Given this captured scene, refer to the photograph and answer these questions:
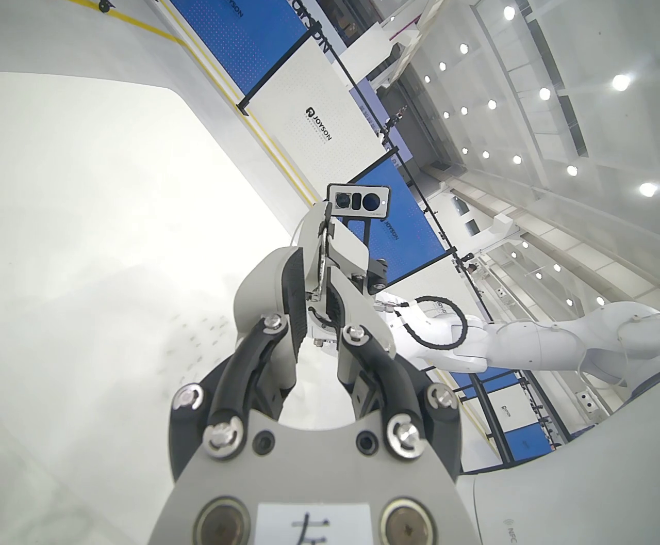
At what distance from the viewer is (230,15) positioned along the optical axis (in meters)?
2.158

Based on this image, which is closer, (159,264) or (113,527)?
(113,527)

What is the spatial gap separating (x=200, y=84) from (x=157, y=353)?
2.767 metres

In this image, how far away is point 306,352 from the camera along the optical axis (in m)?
0.458

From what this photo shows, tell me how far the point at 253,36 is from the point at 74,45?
168.3 cm

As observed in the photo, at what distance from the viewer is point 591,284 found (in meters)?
4.051

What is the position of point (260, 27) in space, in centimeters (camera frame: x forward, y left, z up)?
(219.2, 58.3, 231.8)

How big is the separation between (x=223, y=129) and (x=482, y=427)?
17.931ft

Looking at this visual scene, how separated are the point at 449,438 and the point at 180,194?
429mm

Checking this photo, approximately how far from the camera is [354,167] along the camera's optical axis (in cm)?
276.2

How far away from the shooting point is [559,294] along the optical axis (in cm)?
489.8

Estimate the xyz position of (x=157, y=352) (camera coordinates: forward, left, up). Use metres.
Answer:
(0.239, 0.164, -0.080)

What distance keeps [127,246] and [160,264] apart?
0.125 feet

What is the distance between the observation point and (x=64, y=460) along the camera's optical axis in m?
0.151

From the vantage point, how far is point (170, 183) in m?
0.361

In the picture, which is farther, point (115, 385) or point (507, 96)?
point (507, 96)

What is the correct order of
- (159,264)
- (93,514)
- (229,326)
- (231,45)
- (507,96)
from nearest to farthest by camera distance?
(93,514) → (159,264) → (229,326) → (231,45) → (507,96)

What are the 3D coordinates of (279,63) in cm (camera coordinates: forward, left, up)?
(234.4, 41.9, 205.6)

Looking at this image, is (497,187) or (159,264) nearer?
(159,264)

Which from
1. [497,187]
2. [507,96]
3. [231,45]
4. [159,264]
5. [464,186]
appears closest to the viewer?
[159,264]

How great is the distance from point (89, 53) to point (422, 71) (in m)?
7.243

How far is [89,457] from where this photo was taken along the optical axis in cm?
16.3

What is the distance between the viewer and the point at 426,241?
2993 mm
